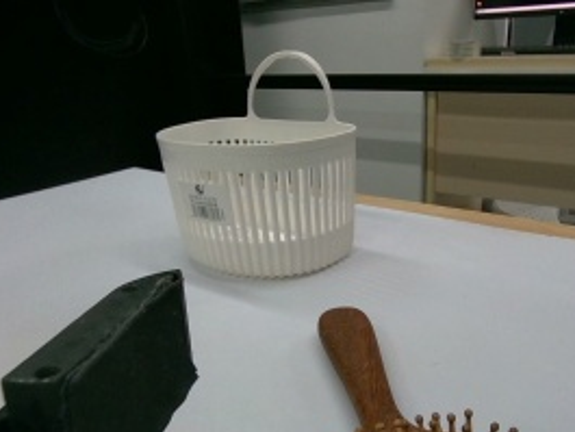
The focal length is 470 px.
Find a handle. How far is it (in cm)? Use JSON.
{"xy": [343, 326], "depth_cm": 25.8}
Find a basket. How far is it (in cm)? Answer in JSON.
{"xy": [261, 172], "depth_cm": 31.3}
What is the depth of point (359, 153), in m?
1.658
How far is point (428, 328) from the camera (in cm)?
28.5
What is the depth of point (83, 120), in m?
1.447
